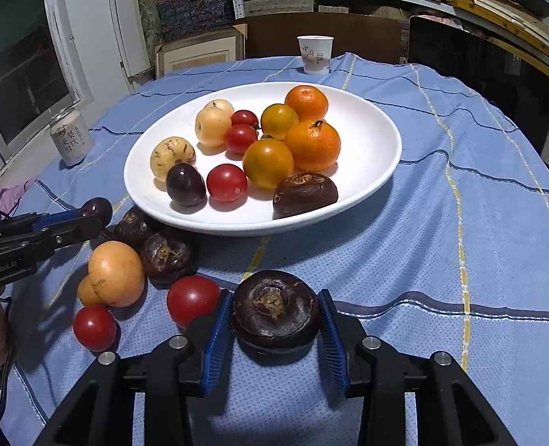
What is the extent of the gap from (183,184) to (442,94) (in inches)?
20.01

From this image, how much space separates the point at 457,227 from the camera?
0.15 metres

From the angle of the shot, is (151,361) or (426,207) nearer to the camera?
(151,361)

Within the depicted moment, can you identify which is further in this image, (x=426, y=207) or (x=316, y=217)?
(x=426, y=207)

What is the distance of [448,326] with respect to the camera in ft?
0.36

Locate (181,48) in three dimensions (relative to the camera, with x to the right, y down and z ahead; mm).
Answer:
(-576, -1096, 1178)

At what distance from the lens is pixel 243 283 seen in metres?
0.12

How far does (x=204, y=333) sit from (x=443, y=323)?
13.2cm

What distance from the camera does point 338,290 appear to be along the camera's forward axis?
0.452 feet

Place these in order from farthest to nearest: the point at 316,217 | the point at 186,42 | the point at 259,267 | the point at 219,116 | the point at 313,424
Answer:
1. the point at 186,42
2. the point at 219,116
3. the point at 259,267
4. the point at 316,217
5. the point at 313,424

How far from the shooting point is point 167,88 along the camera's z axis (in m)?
0.49

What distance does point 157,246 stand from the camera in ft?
0.49

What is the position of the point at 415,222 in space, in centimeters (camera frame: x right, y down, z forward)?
(10.3, -0.1, 16.0)

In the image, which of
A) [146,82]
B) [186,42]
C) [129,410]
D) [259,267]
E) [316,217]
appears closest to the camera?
[129,410]

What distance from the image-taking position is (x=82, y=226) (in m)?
0.14

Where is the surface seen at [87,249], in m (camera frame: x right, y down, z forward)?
(-0.174, 0.022, 0.180)

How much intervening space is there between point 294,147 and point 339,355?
15.2 centimetres

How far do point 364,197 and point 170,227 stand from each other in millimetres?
128

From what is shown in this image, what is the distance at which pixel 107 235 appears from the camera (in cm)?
16.9

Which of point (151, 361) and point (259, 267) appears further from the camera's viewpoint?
point (259, 267)

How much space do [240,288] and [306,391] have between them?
62 mm

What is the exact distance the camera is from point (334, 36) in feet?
3.23

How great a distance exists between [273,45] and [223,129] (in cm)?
125.0
